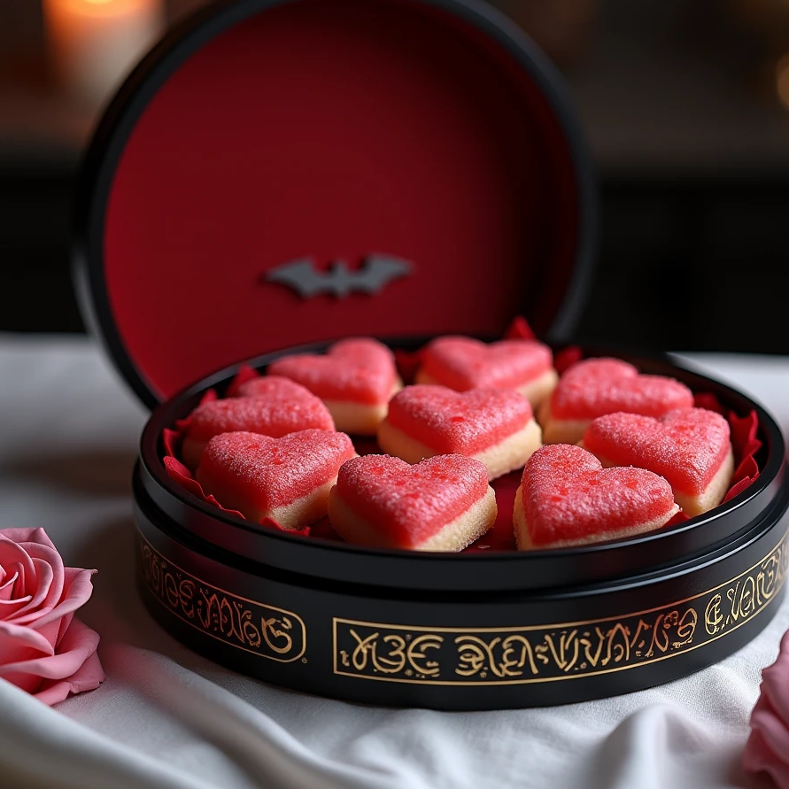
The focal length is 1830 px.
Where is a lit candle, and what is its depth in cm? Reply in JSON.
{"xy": [101, 19], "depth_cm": 109.0}
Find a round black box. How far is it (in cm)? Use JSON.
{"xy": [465, 594], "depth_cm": 48.8}
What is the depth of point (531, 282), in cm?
74.3
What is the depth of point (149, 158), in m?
0.655
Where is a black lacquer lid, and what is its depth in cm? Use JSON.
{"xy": [329, 180], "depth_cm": 69.9}
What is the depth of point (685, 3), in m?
1.214
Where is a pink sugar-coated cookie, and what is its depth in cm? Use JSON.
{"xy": [413, 502], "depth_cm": 51.1}
